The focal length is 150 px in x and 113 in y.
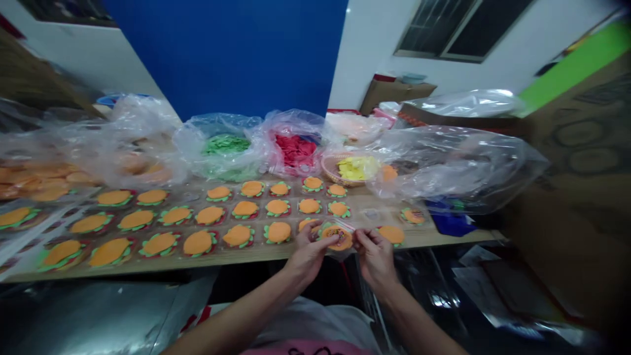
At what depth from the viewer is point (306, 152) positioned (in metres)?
0.475

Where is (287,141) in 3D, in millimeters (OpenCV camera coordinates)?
(-64, -141, 463)

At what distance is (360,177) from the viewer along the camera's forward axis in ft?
1.374

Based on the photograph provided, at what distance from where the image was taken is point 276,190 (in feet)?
1.241

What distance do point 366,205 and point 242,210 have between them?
302mm

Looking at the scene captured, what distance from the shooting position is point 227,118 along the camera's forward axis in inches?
15.17

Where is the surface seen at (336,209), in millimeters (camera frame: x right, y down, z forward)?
(64, 98, 359)

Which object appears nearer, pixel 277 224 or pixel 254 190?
pixel 277 224

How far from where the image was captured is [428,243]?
1.042 feet

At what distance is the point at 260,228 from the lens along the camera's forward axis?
329mm

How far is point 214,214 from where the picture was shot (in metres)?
0.335

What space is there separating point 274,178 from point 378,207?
280mm

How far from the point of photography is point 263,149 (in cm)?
39.1

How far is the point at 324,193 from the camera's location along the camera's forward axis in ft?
1.275

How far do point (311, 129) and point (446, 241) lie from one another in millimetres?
459

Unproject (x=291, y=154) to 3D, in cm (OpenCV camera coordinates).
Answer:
(-4.9, -8.7, 45.4)

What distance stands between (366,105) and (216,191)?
856mm

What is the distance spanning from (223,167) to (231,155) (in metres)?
0.044

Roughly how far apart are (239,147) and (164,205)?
0.231 meters
